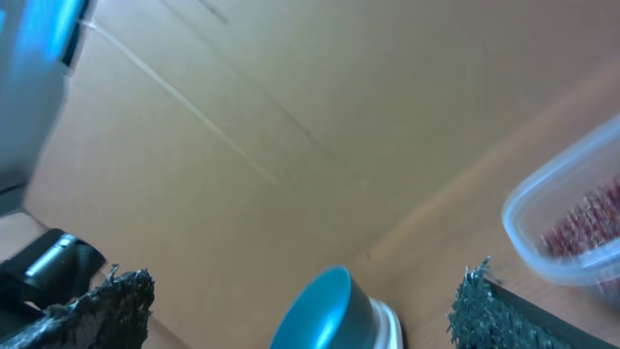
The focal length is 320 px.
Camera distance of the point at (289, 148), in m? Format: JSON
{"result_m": 0.643}
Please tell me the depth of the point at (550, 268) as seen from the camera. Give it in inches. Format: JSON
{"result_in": 8.7}
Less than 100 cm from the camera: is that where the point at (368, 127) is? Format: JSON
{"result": true}
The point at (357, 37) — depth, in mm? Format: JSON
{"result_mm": 535}
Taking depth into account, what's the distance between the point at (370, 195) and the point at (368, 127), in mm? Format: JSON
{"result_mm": 142}
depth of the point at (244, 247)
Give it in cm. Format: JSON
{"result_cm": 77.0}
